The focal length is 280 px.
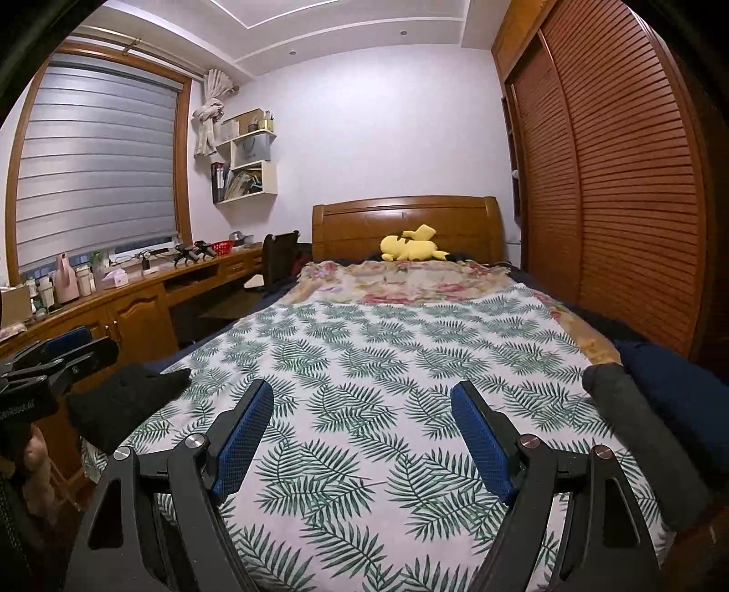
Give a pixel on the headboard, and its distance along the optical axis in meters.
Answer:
(406,223), 1.907 meters

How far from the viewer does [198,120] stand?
5.705 ft

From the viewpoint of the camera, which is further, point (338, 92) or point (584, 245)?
point (338, 92)

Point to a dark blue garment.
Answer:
(679,387)

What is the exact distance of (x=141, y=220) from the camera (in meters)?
1.48

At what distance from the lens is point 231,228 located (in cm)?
210.5

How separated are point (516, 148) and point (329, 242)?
1408mm

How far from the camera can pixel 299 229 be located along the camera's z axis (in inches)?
81.76

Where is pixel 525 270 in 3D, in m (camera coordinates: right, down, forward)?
(0.774, -0.194, 1.177)

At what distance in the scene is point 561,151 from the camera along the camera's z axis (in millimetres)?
721

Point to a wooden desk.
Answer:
(151, 282)

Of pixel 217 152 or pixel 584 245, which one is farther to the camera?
pixel 217 152

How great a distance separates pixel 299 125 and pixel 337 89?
1.426 feet

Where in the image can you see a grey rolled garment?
(638, 428)

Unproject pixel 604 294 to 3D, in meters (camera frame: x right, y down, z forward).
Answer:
(0.736, -0.050, 0.621)

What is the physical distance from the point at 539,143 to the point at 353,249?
141.7 centimetres

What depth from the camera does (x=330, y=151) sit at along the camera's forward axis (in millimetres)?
1893

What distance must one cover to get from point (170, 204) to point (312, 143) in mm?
1246

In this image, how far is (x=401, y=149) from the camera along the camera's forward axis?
1.79 m

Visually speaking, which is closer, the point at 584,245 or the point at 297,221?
the point at 584,245

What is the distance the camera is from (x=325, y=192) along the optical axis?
6.543 feet
